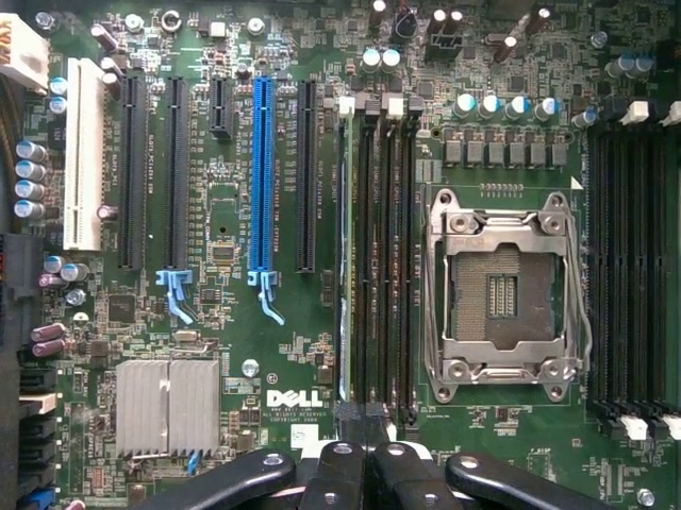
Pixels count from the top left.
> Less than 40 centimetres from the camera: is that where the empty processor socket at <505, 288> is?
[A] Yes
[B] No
[A]
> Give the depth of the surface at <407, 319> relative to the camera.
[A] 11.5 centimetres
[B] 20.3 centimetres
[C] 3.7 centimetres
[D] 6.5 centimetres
[B]
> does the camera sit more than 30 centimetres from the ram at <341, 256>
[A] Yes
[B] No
[B]
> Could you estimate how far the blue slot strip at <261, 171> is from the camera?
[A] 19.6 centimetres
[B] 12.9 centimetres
[A]
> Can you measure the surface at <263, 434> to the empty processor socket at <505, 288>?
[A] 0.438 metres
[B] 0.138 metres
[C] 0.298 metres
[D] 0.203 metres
[B]
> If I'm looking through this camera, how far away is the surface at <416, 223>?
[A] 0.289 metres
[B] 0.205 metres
[B]
